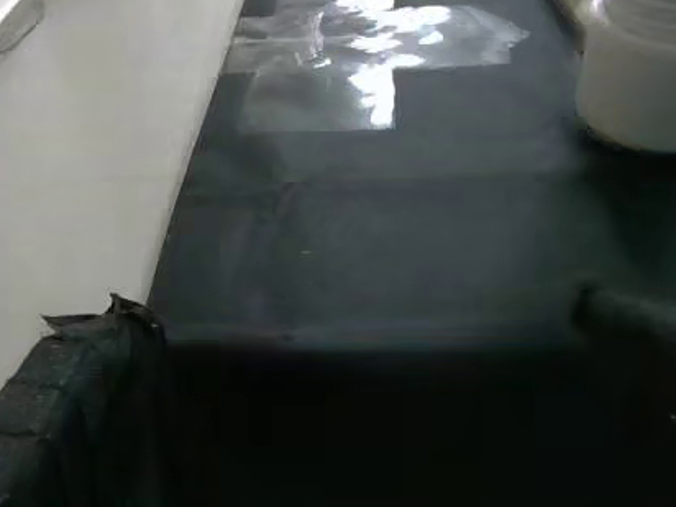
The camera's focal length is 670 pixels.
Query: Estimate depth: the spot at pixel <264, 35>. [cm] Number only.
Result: 34.0
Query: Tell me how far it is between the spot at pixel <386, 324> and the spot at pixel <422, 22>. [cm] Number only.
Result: 19.5
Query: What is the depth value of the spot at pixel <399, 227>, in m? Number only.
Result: 0.221
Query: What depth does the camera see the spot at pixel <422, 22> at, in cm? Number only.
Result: 33.1
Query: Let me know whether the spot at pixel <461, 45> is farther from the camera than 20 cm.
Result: yep
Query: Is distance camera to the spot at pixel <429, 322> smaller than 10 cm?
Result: nope
